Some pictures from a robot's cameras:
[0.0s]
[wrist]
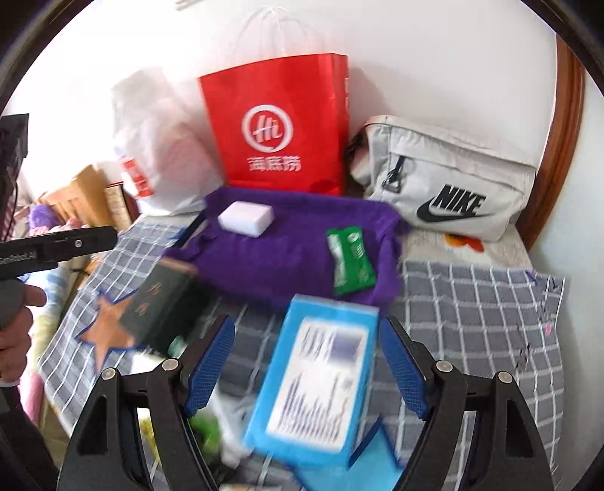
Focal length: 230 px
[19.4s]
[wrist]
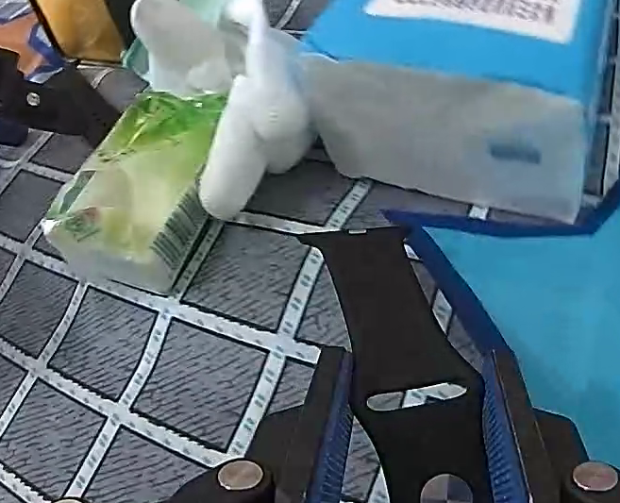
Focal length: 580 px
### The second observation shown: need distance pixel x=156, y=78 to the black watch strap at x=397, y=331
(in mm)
167 mm

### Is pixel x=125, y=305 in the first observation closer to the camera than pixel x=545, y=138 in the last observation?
no

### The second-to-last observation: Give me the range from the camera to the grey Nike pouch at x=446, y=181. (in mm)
299 mm

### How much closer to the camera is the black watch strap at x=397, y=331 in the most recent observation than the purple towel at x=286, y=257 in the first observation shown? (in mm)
213 mm

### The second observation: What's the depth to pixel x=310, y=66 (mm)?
171 mm

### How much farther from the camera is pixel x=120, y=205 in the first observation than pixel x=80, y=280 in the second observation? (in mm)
466 mm

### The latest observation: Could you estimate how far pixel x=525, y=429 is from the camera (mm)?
86 mm

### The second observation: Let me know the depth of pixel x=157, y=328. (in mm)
190 mm

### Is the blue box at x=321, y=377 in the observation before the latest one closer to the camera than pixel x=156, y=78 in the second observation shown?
yes

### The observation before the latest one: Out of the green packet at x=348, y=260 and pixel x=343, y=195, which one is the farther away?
pixel x=343, y=195

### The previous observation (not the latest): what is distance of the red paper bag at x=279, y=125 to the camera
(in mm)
323 mm

